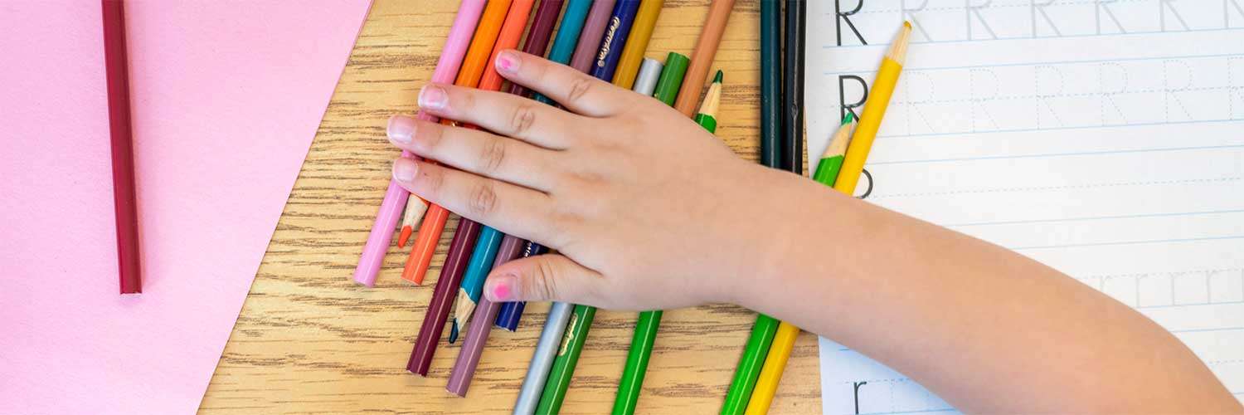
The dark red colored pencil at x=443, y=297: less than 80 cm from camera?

Yes.

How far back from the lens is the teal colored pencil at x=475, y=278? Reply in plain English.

37.9 cm.

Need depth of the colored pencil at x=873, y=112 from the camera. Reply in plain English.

About 38.6 cm.

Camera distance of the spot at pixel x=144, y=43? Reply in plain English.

Roughly 39.4 cm from the viewpoint.

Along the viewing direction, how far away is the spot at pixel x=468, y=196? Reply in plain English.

I'd estimate 37.3 cm.

